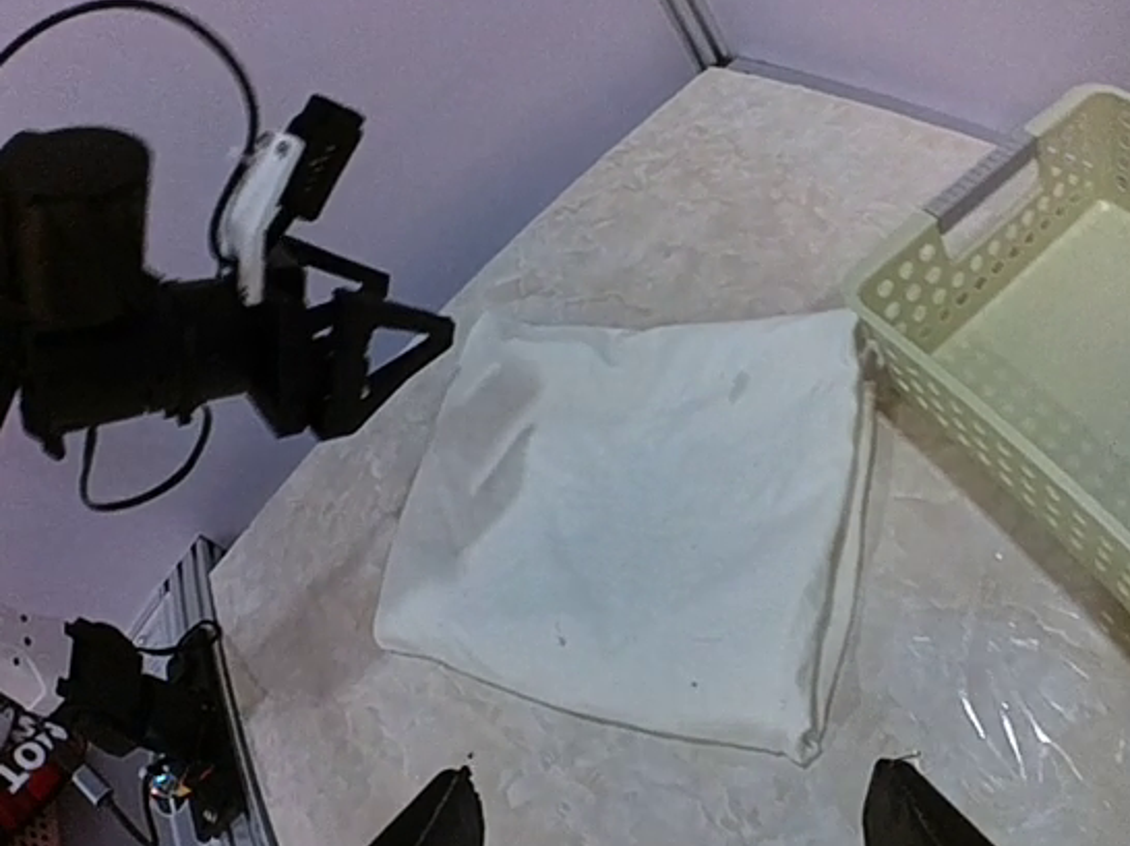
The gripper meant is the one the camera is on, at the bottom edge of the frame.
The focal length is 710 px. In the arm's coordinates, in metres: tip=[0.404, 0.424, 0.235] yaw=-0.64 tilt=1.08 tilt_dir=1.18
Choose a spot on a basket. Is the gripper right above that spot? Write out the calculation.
Basket: pixel (1114, 350)
Spot straight below the gripper: (894, 826)
Gap right in the image ≈ 0.158 m
Gap up in the image ≈ 0.203 m
Image right, in the arm's axes = (cos(yaw), sin(yaw)) = (cos(-0.64), sin(-0.64)) = (0.802, -0.597)
Image up, in the arm's axes = (-sin(yaw), cos(yaw)) = (0.597, 0.802)
Move = gap right × image right + gap up × image up = 0.158 × (0.802, -0.597) + 0.203 × (0.597, 0.802) = (0.248, 0.068) m
Goal = tip + move = (0.404, 0.424) + (0.248, 0.068) = (0.652, 0.492) m
Distance to move = √(0.248² + 0.068²) = 0.257 m
Lined up (within 0.02 m)? 0.257 ≥ 0.02, so no
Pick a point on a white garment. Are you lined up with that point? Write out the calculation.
White garment: pixel (628, 549)
Spot straight below the gripper: (894, 826)
Gap right in the image ≈ -0.112 m
Gap up in the image ≈ 0.147 m
Image right, in the arm's axes = (cos(yaw), sin(yaw)) = (cos(-0.64), sin(-0.64)) = (0.802, -0.597)
Image up, in the arm's axes = (-sin(yaw), cos(yaw)) = (0.597, 0.802)
Move = gap right × image right + gap up × image up = -0.112 × (0.802, -0.597) + 0.147 × (0.597, 0.802) = (-0.002, 0.185) m
Goal = tip + move = (0.404, 0.424) + (-0.002, 0.185) = (0.402, 0.609) m
Distance to move = √((-0.002)² + 0.185²) = 0.185 m
Lined up (within 0.02 m)? 0.185 ≥ 0.02, so no
